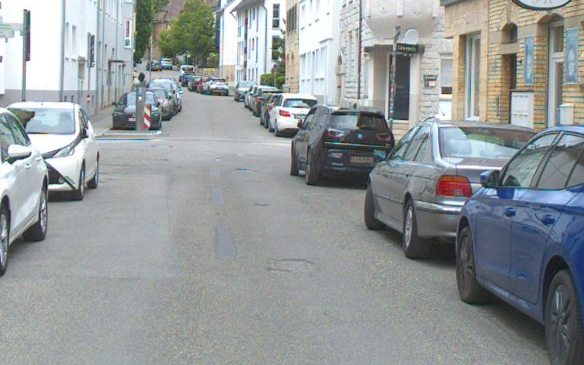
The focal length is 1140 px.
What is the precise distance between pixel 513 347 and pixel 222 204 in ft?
32.5

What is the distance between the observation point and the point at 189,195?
18.7 metres

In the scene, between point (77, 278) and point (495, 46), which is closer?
point (77, 278)

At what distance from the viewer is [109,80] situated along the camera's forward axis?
6362 cm

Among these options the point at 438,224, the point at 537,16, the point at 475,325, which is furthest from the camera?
the point at 537,16

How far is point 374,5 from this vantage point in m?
40.3

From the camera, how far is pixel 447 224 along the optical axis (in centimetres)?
1130

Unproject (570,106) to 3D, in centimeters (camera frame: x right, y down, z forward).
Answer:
(445, -116, 1828)

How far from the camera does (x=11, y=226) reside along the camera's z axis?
10.1 m

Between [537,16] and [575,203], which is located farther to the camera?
[537,16]

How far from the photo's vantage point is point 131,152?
3023 centimetres

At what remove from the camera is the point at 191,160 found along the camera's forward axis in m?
28.1

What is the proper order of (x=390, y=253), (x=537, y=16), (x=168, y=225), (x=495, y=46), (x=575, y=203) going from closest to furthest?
(x=575, y=203) < (x=390, y=253) < (x=168, y=225) < (x=537, y=16) < (x=495, y=46)

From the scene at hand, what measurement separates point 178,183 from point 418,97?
20.6 metres

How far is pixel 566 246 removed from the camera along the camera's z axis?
6984 mm

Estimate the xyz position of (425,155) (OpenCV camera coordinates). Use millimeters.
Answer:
(1419, -278, 12160)

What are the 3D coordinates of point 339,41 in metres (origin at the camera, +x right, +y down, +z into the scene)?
(2.32, -6.58, 55.59)

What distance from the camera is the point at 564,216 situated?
7038 mm

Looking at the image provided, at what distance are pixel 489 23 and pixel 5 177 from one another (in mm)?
15850

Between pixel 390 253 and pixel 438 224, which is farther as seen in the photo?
pixel 390 253

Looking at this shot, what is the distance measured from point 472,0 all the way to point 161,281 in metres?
17.2

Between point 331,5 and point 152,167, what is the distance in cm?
3184

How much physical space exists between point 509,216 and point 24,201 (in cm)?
485
